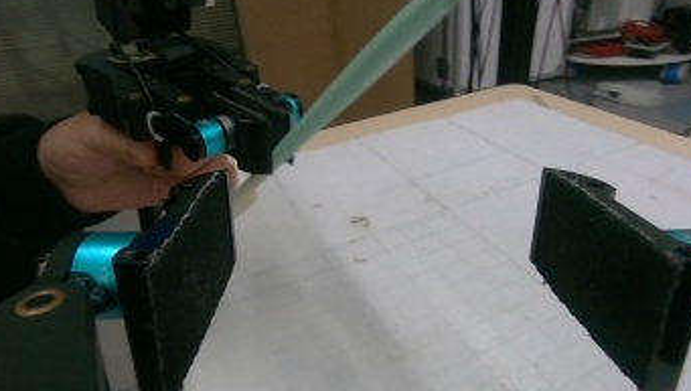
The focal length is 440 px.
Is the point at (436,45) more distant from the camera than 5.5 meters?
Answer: no
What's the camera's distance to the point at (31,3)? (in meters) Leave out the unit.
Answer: 1.95
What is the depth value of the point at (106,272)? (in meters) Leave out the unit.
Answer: 0.07
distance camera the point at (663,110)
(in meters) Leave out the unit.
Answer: 2.17
